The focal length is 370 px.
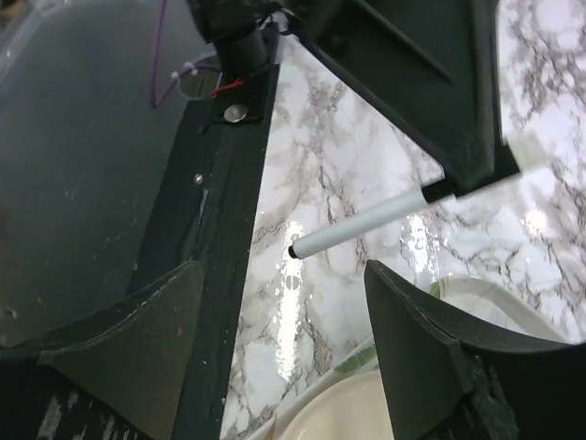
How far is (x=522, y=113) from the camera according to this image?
0.386 meters

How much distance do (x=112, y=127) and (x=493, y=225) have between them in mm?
488

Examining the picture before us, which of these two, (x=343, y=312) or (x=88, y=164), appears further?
(x=88, y=164)

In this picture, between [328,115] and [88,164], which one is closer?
[328,115]

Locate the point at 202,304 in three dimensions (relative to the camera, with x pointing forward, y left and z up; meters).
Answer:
(0.350, 0.086, -0.081)

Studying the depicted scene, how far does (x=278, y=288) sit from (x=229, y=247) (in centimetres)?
7.0

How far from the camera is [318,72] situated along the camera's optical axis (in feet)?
1.590

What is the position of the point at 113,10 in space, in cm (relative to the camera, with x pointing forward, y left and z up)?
(68.6, 33.7, 39.2)

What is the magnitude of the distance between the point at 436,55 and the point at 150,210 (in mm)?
367

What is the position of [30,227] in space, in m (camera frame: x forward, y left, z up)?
(0.444, 0.318, -0.009)

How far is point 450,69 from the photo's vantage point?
4.83 inches

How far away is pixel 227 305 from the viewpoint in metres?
0.344

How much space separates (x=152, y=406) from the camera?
0.098 meters

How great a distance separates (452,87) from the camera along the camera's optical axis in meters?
0.123

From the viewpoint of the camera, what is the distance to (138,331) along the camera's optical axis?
3.54 inches

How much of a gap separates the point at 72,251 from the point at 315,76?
1.192 ft

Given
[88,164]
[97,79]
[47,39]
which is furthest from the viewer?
[47,39]

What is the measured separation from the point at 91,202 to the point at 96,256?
8.0 centimetres

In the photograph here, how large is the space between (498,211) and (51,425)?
36.3 cm

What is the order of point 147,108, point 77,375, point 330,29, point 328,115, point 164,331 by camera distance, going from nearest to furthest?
1. point 77,375
2. point 164,331
3. point 330,29
4. point 328,115
5. point 147,108

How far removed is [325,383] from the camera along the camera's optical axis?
0.929 ft

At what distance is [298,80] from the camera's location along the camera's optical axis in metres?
0.485
